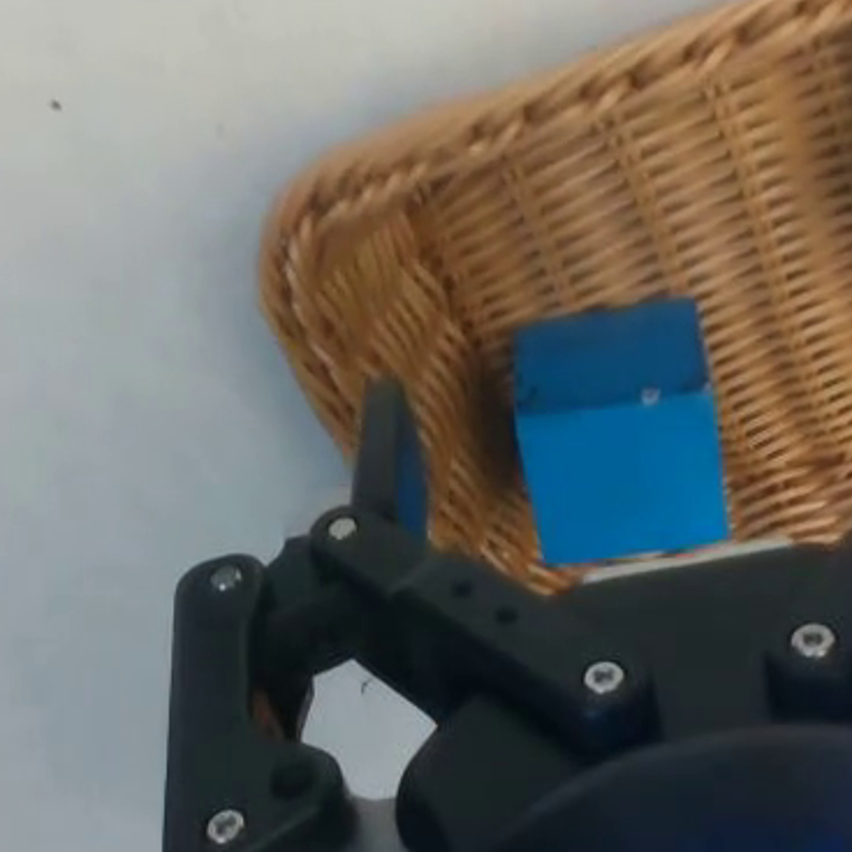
Q: If I add a logo on one half, which half keeps it off the blue block at <617, 406>, left or right?
A: left
Q: Which side border of the image, left or right, has more space between it and the woven basket at <702, 156>?
A: left
